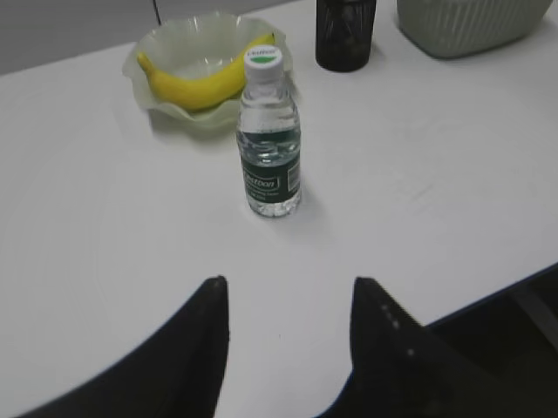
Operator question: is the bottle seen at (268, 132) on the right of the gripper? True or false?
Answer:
False
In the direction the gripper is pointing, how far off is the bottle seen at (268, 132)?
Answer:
25.6 cm along the approach axis.
